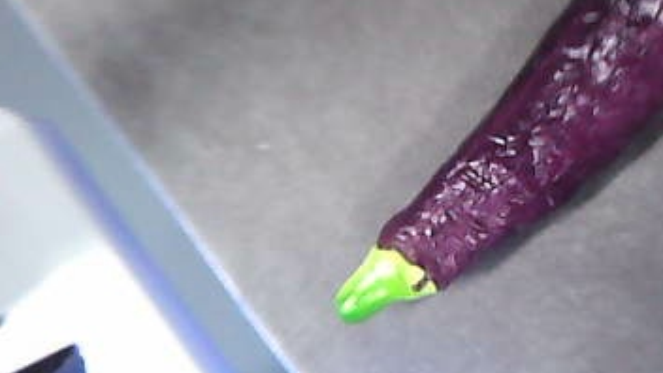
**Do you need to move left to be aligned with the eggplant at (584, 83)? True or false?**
False.

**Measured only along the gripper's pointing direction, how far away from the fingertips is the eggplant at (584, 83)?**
Approximately 123 mm.

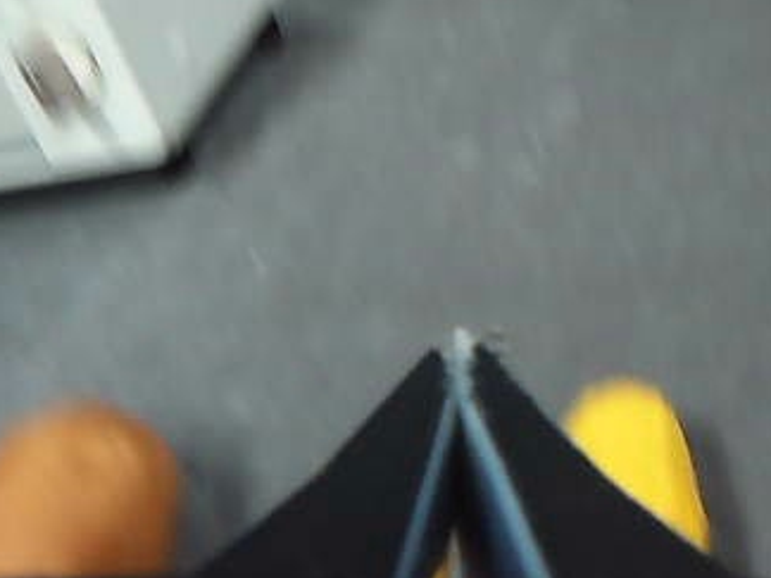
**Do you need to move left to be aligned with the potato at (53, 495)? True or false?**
True.

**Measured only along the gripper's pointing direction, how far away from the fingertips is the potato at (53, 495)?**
Approximately 123 mm.

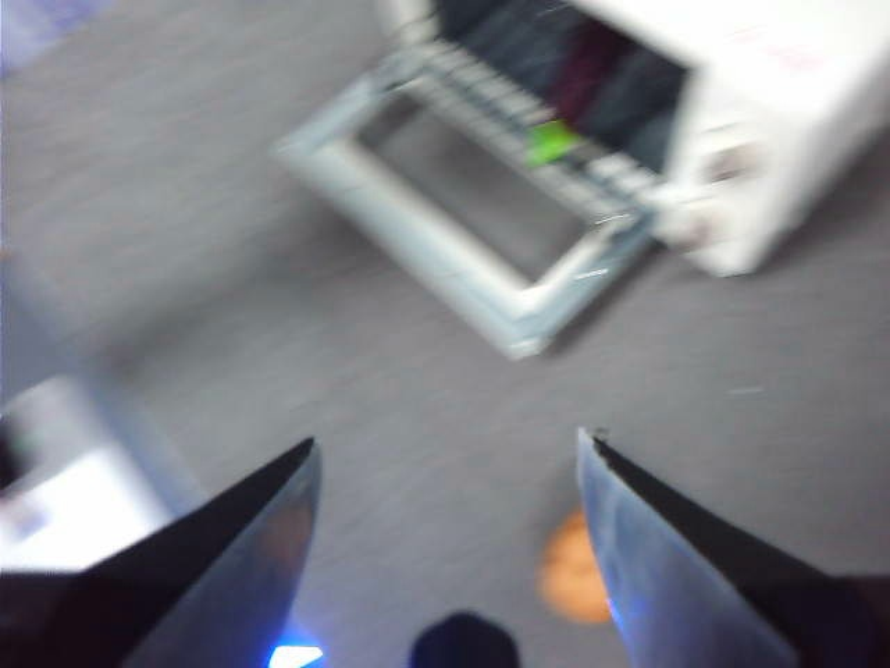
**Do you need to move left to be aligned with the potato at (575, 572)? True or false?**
False.

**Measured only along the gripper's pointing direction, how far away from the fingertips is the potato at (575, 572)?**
Approximately 191 mm.

